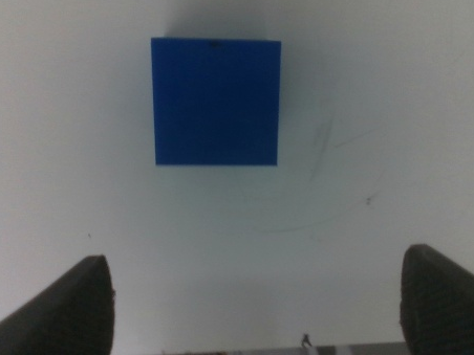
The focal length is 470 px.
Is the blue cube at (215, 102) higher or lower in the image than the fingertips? Higher
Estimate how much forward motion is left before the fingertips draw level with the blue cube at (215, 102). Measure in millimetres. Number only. 94
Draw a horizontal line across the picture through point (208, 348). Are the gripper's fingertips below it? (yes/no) No
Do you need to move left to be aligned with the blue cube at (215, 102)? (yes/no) Yes
